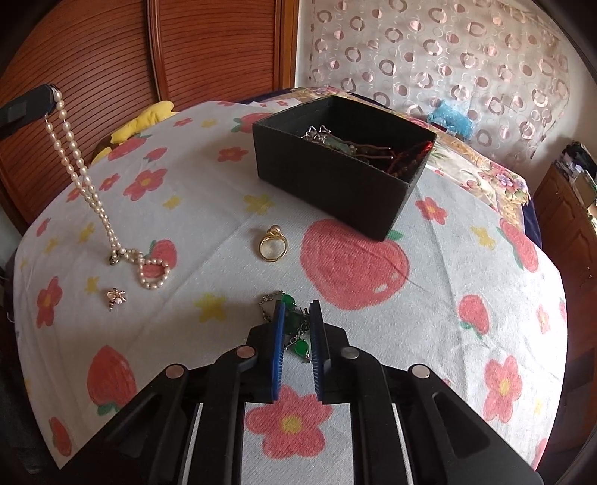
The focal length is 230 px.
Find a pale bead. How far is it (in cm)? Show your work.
Position in the image: (273, 244)
Opposite edges: (262, 260), (283, 233)
Span in pixels = √((283 − 262)² + (260 − 233)²) = 34 px
Physical span ≈ 2.3 cm
Depth = focal length × physical span / span in pixels = 230 × 2.3 / 34 = 15.6 cm
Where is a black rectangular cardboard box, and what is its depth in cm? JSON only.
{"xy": [336, 179], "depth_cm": 15.0}
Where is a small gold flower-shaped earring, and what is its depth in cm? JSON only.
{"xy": [116, 297], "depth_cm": 12.3}
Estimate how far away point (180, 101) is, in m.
0.70
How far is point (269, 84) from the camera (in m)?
1.04
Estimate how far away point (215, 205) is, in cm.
18.4
